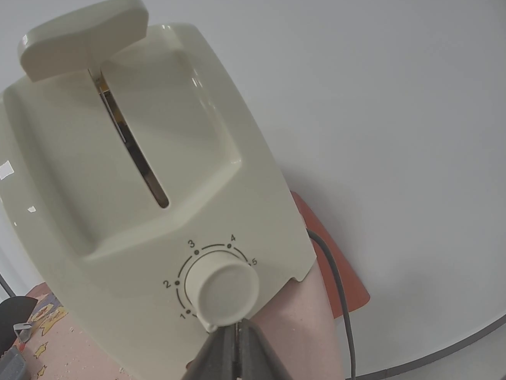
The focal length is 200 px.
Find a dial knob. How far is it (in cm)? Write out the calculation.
Pixel: (222, 291)
Edge pixels: (191, 308), (252, 267)
Size in pixels = √((252 - 191)² + (308 - 267)²) = 73 px
Actual size ≈ 2.9 cm
Depth = focal length × actual size / size in pixels = 200 × 2.9 / 73 = 7.9 cm
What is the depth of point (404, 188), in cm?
23.8
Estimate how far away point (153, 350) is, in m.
0.08
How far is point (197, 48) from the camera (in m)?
0.08
